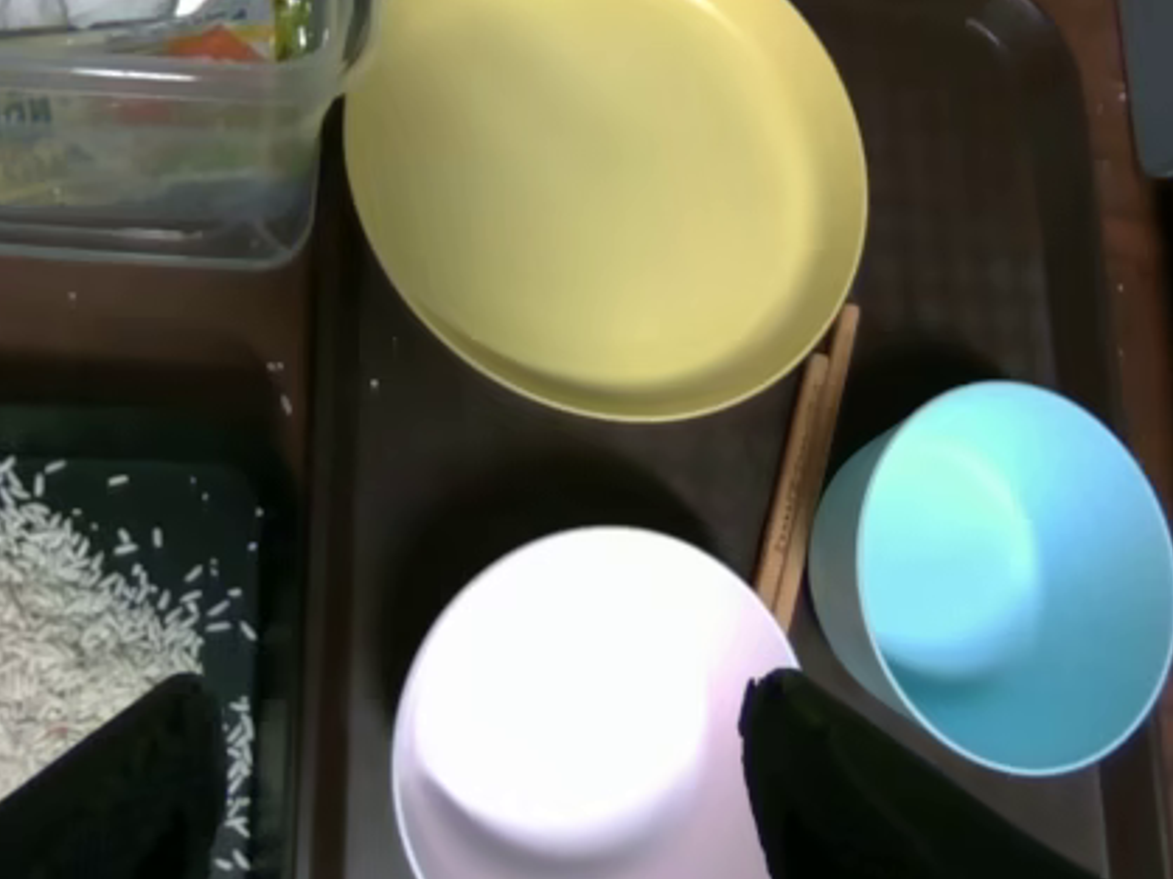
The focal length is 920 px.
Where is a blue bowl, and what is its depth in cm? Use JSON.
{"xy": [991, 551], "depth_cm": 32.6}
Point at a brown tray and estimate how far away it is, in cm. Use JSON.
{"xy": [467, 470], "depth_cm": 29.3}
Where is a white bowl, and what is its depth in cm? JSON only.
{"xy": [568, 773], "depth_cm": 28.3}
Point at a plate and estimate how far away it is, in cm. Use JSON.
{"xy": [604, 153], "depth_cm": 32.3}
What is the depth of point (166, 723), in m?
0.080
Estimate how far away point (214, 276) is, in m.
0.286
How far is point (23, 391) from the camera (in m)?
0.267
